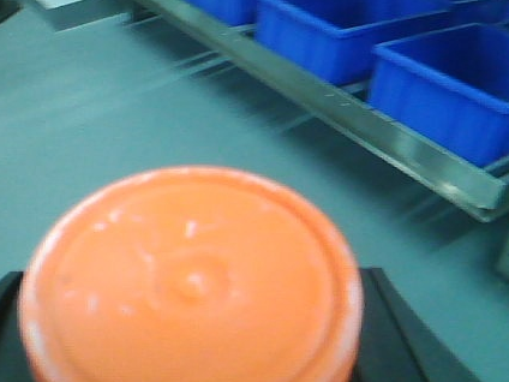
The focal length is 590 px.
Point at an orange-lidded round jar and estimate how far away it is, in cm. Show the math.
Position in the image: (190, 287)
Edge pixels: (18, 309), (361, 309)
Size in the image = 361 - 18 = 343 px
Actual size ≈ 5.2 cm
Depth = focal length * actual size / size in the image = 590 * 5.2 / 343 = 8.9 cm
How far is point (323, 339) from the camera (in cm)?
8.4
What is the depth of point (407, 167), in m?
1.497
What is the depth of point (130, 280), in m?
0.092
